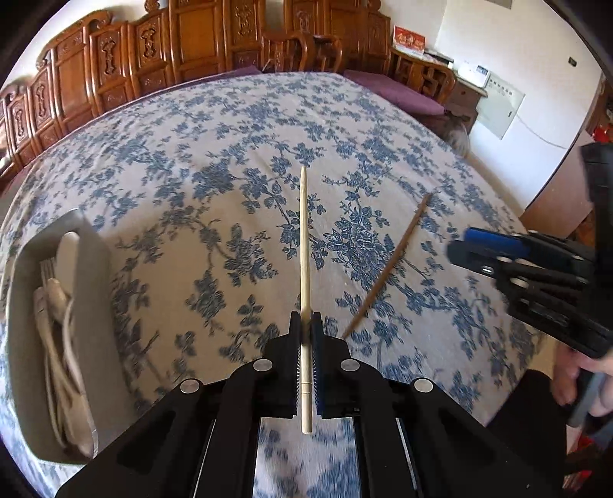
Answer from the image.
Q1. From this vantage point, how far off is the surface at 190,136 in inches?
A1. 11.2 in

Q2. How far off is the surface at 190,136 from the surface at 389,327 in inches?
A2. 13.9 in

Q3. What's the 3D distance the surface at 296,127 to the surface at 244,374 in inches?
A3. 13.3 in

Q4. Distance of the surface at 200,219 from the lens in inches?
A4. 8.0 in

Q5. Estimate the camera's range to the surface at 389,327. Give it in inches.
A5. 6.6 in

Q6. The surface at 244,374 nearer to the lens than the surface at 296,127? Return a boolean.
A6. true

